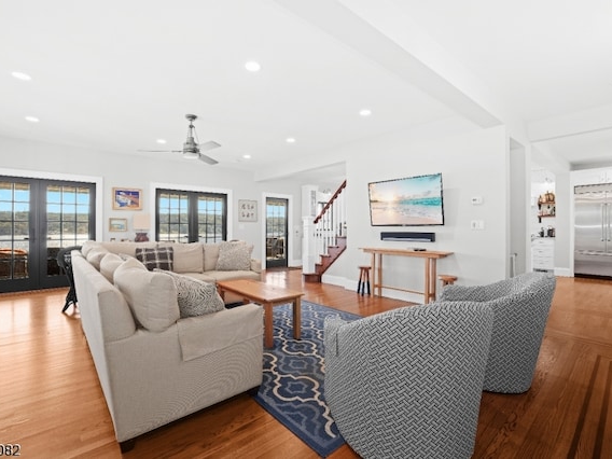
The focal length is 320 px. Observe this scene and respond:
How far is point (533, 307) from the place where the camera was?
7.06 feet

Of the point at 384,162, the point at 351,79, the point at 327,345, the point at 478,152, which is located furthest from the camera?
the point at 384,162

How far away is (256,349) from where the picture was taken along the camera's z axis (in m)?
2.28

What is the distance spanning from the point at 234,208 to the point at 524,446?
24.3 ft

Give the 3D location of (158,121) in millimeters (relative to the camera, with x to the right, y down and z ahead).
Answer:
(-2131, -1571, 4714)

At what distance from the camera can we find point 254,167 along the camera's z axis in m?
8.24

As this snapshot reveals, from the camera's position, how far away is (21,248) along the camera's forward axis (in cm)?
582

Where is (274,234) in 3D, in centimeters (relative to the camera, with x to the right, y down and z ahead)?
(-90, 14, 925)

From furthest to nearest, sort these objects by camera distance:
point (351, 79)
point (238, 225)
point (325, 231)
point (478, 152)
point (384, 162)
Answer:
point (238, 225) → point (325, 231) → point (384, 162) → point (478, 152) → point (351, 79)

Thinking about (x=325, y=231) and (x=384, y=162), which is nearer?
(x=384, y=162)

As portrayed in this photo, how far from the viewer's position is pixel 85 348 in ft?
10.3

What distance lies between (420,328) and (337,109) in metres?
3.50

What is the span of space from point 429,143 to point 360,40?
3053mm

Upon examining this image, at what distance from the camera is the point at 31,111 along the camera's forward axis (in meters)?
4.35

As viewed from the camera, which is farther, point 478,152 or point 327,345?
point 478,152

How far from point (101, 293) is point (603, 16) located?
3880mm

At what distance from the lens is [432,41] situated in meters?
2.71

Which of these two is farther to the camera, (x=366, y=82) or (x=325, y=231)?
(x=325, y=231)

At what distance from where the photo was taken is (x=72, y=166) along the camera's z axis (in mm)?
6187

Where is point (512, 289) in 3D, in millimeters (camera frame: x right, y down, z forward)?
(1580, 457, 2481)

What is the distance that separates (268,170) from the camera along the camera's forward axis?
26.7 feet

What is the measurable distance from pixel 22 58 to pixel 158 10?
1690 millimetres

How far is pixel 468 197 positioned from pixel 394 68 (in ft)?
8.42
